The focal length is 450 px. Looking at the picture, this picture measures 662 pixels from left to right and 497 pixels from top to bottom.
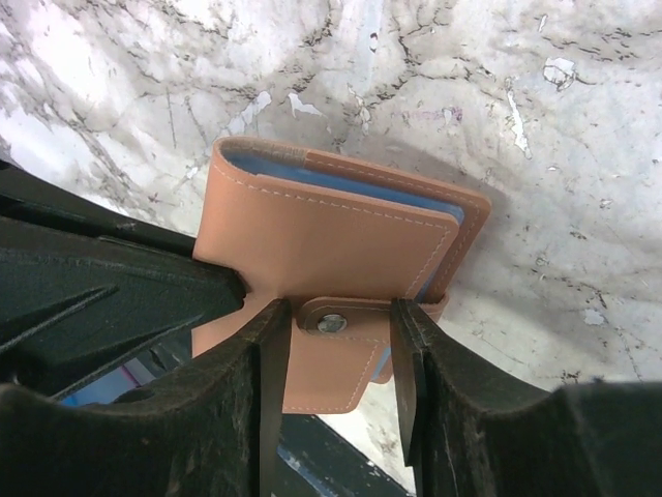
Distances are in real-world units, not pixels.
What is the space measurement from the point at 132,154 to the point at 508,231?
0.789 ft

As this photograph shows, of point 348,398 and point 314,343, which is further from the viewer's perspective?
point 348,398

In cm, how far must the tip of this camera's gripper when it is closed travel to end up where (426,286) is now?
2.9

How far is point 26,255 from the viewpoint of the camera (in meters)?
0.121

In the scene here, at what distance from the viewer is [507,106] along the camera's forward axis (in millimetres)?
127

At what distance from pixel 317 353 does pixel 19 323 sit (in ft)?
0.295

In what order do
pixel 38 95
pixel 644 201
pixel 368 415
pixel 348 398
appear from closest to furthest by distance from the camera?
pixel 644 201, pixel 348 398, pixel 368 415, pixel 38 95

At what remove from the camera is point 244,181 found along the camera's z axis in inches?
4.50

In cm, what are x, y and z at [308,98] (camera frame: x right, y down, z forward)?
(-0.8, -5.8, 17.6)

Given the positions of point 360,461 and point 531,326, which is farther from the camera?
point 360,461

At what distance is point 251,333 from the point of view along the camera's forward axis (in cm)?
10.9

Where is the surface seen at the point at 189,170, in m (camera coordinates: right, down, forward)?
(-0.077, -0.043, 0.253)

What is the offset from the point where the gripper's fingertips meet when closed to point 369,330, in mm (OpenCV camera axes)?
(9, 8, 2)

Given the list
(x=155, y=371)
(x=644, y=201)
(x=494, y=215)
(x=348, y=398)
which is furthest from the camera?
(x=155, y=371)

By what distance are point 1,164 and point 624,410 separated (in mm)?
164

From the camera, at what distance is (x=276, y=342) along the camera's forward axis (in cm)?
11.8

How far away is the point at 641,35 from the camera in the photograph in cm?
10.0

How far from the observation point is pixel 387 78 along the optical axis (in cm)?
15.0

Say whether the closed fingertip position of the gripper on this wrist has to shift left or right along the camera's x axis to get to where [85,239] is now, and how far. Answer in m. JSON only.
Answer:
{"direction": "left", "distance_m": 0.072}

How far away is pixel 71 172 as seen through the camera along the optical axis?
1.216ft

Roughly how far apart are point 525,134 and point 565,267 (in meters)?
0.043

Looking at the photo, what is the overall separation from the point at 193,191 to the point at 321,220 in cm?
15.6

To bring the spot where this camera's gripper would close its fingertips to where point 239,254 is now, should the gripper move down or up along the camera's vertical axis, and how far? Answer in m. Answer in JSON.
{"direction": "up", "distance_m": 0.018}

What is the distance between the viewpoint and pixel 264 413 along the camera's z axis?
0.330 ft

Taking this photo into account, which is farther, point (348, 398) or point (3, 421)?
point (348, 398)

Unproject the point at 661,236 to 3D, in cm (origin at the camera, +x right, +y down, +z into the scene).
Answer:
(8.8, -0.3, 11.2)

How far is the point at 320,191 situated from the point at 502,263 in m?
0.070
